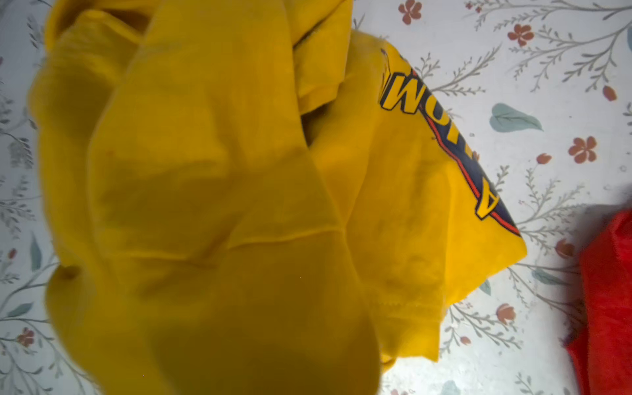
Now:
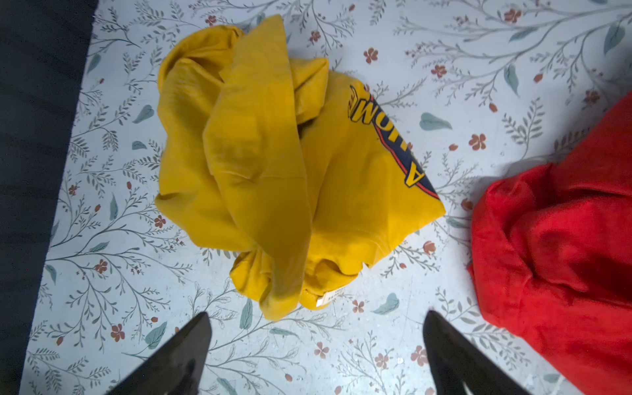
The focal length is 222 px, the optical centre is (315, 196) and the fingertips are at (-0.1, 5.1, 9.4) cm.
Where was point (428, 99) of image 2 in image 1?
[503, 81]
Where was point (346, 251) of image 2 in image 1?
[398, 346]
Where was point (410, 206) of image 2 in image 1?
[480, 251]
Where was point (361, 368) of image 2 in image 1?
out of view
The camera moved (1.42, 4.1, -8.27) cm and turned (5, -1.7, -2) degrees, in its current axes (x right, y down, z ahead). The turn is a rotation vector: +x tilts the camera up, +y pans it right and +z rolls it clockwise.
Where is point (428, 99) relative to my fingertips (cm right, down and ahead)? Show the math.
Match in image 1: (503, 81)
Lens distortion: small
Without the rotation = (503, 81) rotated by (-5, 1.7, 2) degrees = (510, 109)
Disparity in x = 510 - 428 = 82 px
Pixels from centre = 510 - 315 = 195 px
Depth = (focal length * move right - pixels from centre * move ahead) / disparity = (222 * 1.42 - 195 * (-8.27)) / 82 = (315.24 - (-1612.65)) / 82 = 1927.89 / 82 = 23.5 cm
Right of the camera: about 12.0 cm
Down from the camera: about -9.6 cm
From the fingertips = (right, down, depth) - fingertips = (12.0, -9.6, 23.5) - (-0.1, 5.1, 9.4) = (12.1, -14.7, 14.1) cm
Is that point where the fingertips would close? no
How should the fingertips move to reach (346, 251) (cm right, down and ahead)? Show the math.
Match in image 1: (398, 346)
Lens distortion: small
Without the rotation = (398, 346) rotated by (-5, 1.7, 2) degrees = (405, 381)
Disparity in y = 381 - 251 = 130 px
Pixels from centre = 381 - 196 = 185 px
Depth = (focal length * move down - pixels from centre * move ahead) / disparity = (222 * 4.1 - 185 * (-8.27)) / 130 = (910.2 - (-1529.95)) / 130 = 2440.15 / 130 = 18.8 cm
Right of the camera: about 2.6 cm
Down from the camera: about 4.3 cm
From the fingertips = (right, down, depth) - fingertips = (2.6, 4.3, 18.8) - (-0.1, 5.1, 9.4) = (2.7, -0.8, 9.4) cm
Is that point where the fingertips would close? no
